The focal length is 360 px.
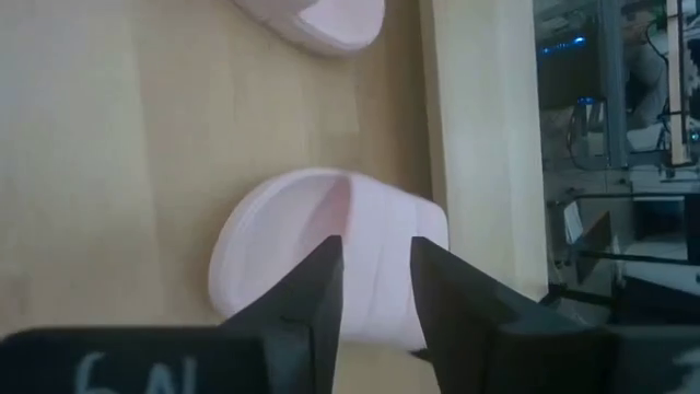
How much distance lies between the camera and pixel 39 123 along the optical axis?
0.14 m

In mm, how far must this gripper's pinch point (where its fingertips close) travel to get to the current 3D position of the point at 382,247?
90

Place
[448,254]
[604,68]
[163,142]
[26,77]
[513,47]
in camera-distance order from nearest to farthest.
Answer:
[448,254] < [26,77] < [163,142] < [513,47] < [604,68]

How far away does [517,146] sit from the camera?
0.36 metres

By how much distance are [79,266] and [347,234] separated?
0.12 m

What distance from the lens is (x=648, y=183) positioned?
3.00 m

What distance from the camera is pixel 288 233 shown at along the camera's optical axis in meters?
0.20

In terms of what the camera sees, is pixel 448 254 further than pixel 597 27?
No

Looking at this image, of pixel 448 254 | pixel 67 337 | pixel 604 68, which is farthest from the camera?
pixel 604 68

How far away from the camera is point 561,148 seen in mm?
2895

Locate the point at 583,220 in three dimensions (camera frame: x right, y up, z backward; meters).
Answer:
(2.111, -0.213, -3.203)

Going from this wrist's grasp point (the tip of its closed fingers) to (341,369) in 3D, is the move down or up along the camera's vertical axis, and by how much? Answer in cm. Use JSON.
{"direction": "down", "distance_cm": 10.4}

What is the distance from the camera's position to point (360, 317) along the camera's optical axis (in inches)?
7.59

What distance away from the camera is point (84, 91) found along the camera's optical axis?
15.4cm

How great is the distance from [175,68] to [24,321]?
0.419 ft

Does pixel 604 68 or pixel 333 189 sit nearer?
pixel 333 189

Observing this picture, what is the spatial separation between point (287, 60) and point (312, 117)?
38 mm

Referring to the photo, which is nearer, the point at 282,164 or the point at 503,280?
the point at 282,164

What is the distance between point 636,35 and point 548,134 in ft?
2.77

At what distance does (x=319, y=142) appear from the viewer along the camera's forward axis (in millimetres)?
242

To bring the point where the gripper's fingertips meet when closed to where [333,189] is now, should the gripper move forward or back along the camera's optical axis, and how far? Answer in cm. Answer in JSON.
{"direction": "forward", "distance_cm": 10.4}

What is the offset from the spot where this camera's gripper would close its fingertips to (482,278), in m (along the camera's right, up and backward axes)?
(0.018, 0.001, 0.033)

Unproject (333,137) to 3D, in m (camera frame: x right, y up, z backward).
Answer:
(-0.012, 0.041, -0.250)

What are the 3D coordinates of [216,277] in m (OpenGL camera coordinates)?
(-0.064, -0.039, -0.172)

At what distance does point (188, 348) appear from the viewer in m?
0.04

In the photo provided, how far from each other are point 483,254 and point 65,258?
282 millimetres

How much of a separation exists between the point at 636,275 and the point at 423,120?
13.089 feet
